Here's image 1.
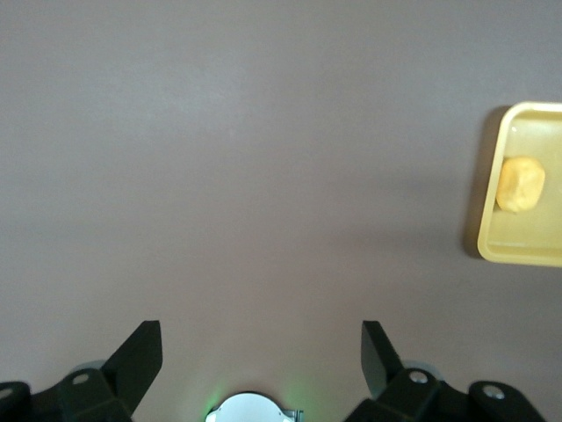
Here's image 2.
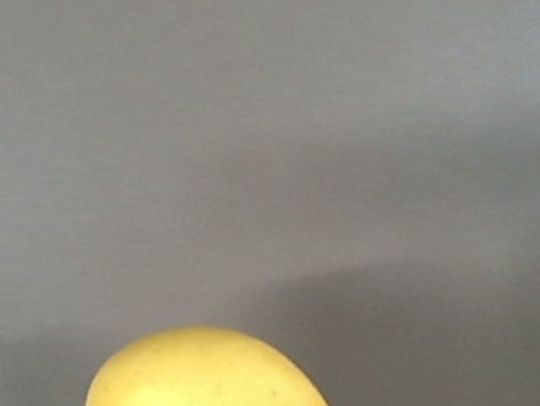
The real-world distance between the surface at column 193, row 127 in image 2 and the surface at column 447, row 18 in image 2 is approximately 3.6 inches.
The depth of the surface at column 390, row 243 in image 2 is 10.1 inches.
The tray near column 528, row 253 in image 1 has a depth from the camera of 22.9 inches.
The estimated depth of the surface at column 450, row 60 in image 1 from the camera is 21.1 inches.
